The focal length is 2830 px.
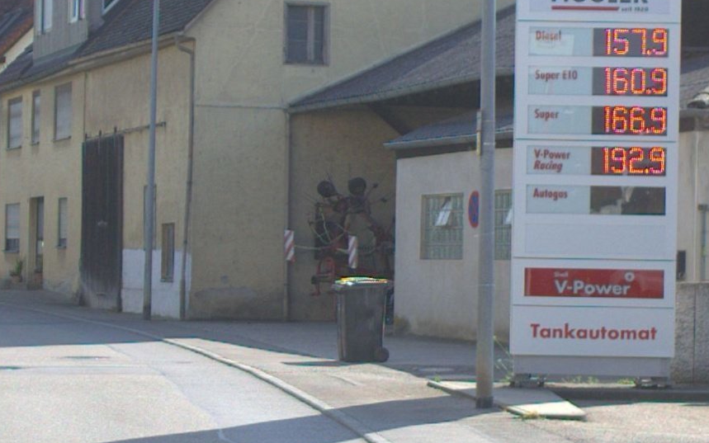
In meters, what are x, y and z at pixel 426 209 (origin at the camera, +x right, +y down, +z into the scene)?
(1.18, -0.20, 46.70)

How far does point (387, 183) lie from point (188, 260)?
5.91 m

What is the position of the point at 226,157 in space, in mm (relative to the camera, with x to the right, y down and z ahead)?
(-2534, -1271, 56168)

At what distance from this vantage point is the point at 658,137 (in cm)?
2926

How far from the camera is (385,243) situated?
187 ft

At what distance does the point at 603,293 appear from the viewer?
95.9 feet

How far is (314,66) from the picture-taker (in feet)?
186

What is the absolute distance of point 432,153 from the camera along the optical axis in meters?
46.1

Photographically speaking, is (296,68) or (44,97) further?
(44,97)

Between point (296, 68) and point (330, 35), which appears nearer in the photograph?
point (296, 68)

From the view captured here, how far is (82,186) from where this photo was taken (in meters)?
69.1

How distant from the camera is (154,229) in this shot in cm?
6143

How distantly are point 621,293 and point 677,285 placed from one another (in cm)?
57

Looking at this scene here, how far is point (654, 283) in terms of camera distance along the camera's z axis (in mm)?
29252

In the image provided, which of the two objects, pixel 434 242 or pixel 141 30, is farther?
pixel 141 30

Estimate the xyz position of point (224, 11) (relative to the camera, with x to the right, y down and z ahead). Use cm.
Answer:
(-259, -416, 5633)

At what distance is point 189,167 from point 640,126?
30025 mm

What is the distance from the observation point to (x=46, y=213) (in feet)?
240

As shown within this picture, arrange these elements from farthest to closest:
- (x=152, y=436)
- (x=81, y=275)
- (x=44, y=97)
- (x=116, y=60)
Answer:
(x=44, y=97)
(x=81, y=275)
(x=116, y=60)
(x=152, y=436)

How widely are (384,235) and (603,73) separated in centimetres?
2796

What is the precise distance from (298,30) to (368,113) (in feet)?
7.18

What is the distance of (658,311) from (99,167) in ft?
129

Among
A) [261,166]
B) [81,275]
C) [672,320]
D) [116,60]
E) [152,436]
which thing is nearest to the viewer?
[152,436]
